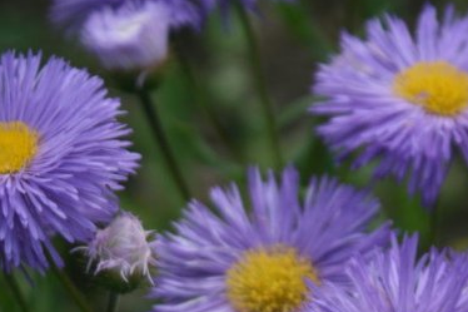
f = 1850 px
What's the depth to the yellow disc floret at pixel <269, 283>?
321 mm
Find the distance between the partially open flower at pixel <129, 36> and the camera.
326 mm
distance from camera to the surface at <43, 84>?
305 mm
